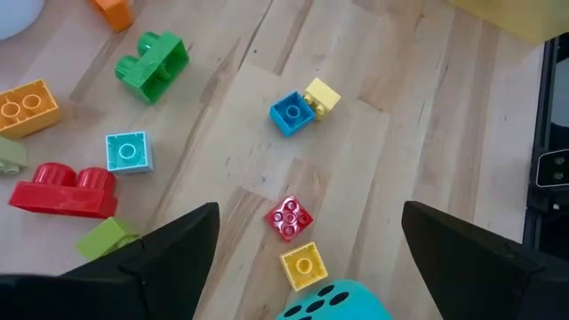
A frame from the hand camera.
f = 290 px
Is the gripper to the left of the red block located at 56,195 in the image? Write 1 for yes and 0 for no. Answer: 0
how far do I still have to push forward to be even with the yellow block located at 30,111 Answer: 14cm.
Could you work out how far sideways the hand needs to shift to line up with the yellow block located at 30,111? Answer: Maybe 23cm to the left.
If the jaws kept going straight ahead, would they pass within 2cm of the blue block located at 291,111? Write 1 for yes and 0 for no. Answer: 1
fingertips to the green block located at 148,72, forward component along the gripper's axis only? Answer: Estimated 17cm.
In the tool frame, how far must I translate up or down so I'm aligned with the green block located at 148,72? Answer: You'd move 4cm up.
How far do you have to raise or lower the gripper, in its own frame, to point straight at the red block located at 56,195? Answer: It's 4cm down in the gripper's frame.
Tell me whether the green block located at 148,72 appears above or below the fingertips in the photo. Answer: The green block located at 148,72 appears above the fingertips in the photo.
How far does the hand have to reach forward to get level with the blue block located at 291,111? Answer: Approx. 19cm.
